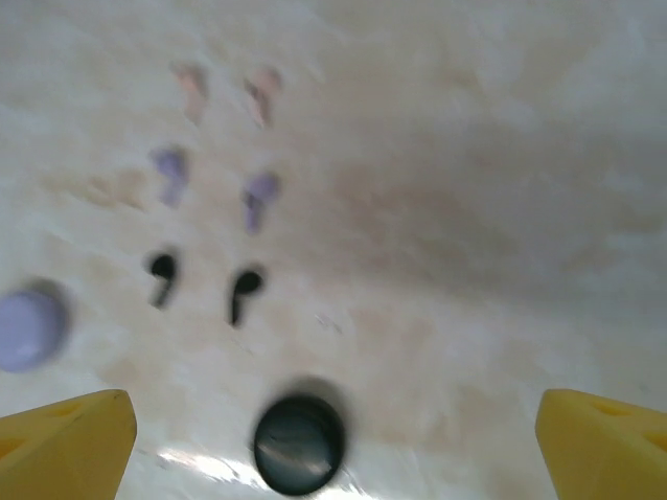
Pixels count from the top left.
farthest of the surface at 657,167 and the surface at 186,403 = The surface at 186,403
farthest of the surface at 86,81 and the surface at 374,167 = The surface at 86,81
the surface at 374,167 / the surface at 313,330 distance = 9.6 cm
depth reading for the surface at 237,463 = 22.1 cm
